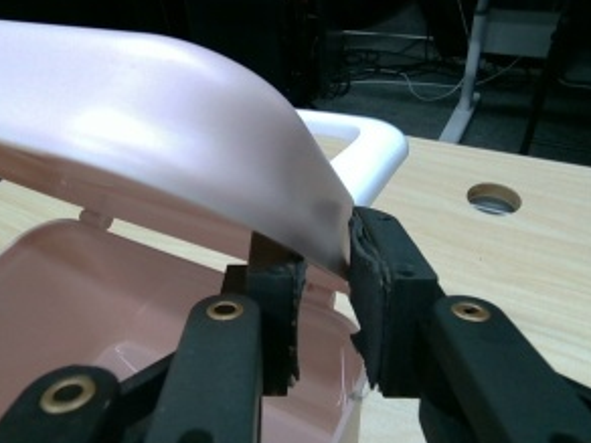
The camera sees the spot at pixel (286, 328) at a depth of 3 in.
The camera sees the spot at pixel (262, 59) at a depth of 64 in.
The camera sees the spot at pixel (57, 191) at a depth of 10 in.
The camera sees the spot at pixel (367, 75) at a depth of 80 in.
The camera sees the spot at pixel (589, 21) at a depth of 40 in.
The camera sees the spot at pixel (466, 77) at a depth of 64 in.
